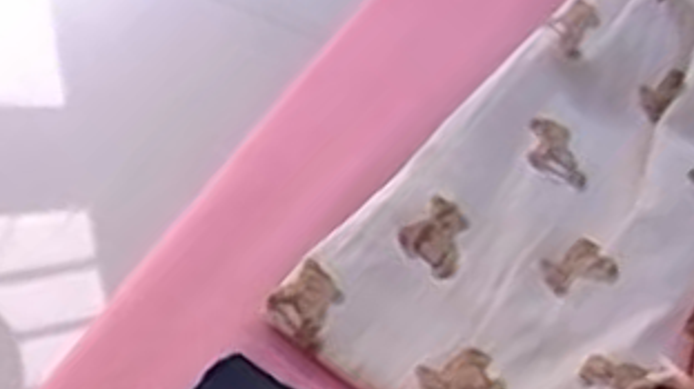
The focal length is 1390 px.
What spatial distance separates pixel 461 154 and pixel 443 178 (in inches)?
0.58

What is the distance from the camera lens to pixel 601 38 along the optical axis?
62.2 cm

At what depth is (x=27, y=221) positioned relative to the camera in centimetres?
174.8

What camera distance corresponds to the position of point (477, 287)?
0.543m

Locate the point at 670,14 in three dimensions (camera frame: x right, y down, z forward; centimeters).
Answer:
(14.9, -8.3, 63.4)

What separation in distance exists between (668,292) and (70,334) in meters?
1.427

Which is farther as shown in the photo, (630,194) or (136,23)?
(136,23)

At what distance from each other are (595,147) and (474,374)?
12.4cm

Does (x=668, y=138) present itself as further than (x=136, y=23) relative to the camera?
No

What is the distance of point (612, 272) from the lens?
54.0 centimetres

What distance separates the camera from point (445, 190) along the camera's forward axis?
0.570 meters

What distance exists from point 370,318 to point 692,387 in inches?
4.91

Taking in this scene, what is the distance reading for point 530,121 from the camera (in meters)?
0.590

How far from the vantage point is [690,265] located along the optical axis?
1.792 feet

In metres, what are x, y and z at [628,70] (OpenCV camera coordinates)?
(0.126, -0.056, 0.617)

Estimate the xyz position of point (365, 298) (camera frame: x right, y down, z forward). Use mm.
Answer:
(7, 40, 534)

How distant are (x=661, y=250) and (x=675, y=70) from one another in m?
0.106

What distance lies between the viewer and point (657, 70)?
61.8 centimetres

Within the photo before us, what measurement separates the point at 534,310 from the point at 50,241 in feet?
4.387

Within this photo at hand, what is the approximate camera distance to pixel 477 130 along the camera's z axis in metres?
0.589
